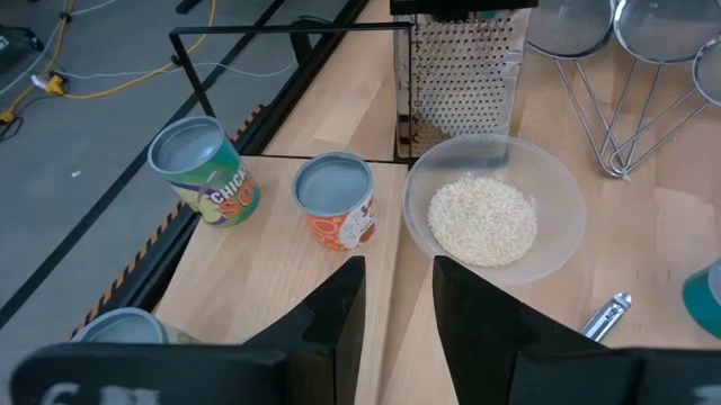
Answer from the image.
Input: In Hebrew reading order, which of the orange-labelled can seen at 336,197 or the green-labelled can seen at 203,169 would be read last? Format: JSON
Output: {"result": "the green-labelled can"}
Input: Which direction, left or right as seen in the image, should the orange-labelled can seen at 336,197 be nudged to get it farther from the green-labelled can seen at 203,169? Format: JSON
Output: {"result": "right"}
